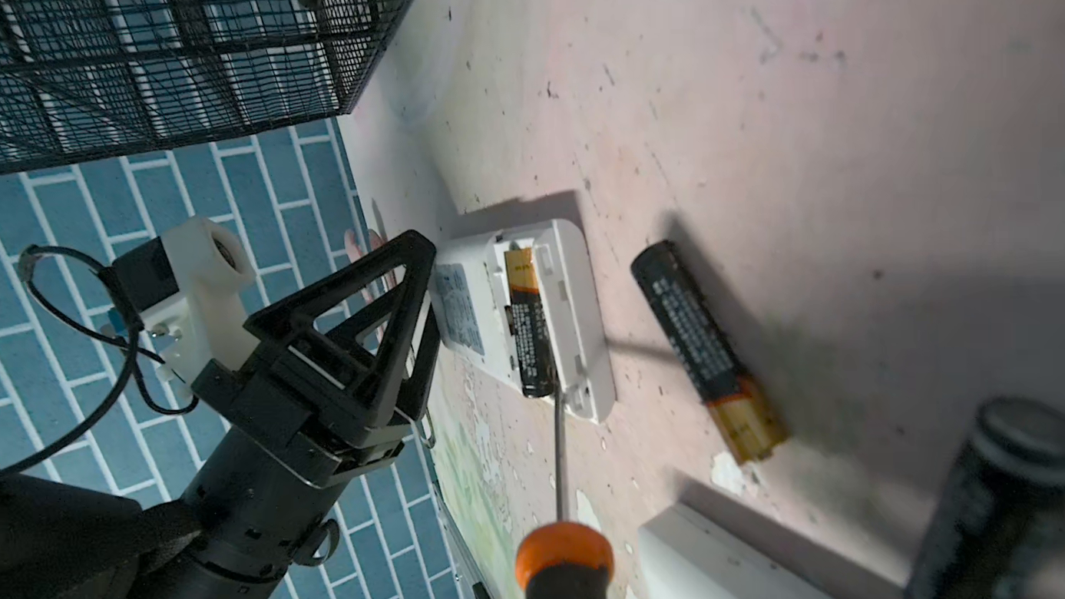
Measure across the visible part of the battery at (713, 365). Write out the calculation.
Actual span ~ 4.3 cm
Opposite edges: (646, 249), (767, 457)
Apparent span = sqrt((767 - 646)**2 + (457 - 249)**2) = 241 px
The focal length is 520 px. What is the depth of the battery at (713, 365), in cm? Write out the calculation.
Distance from the camera = focal length * actual span / apparent span = 520 * 4.3 / 241 = 9.3 cm
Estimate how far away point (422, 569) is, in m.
0.778
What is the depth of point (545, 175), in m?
0.153
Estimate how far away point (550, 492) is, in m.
0.240
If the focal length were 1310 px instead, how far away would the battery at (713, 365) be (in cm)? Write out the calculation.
Distance from the camera = focal length * actual span / apparent span = 1310 * 4.3 / 241 = 23.4 cm
